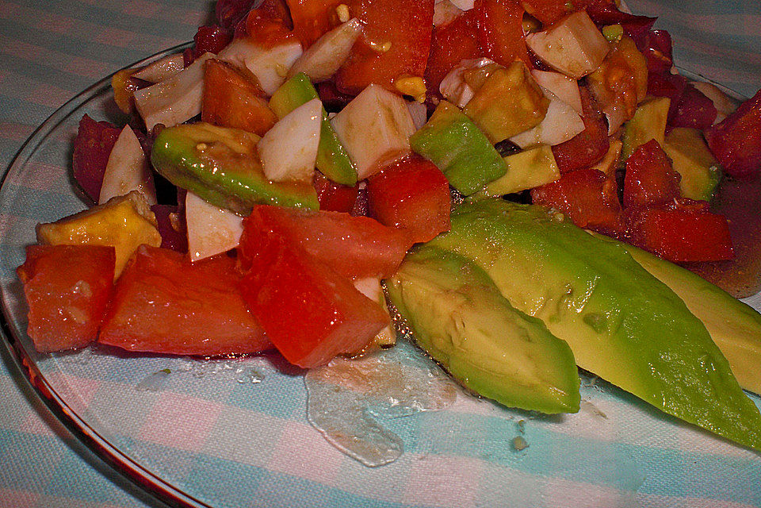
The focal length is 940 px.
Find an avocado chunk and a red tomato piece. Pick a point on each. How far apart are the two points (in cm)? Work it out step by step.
Avocado chunk: at (483, 334), depth ~ 19.2 cm
Red tomato piece: at (181, 307), depth ~ 19.2 cm
Difference across the image ~ 6.2 cm
Depth difference = 19.2 - 19.2 = 0.0 cm
Total distance = sqrt(difference across the image**2 + depth difference**2) = sqrt(6.2**2 + 0.0**2) = 6.2 cm
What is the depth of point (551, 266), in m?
0.205
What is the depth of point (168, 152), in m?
0.197
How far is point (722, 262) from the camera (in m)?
0.241
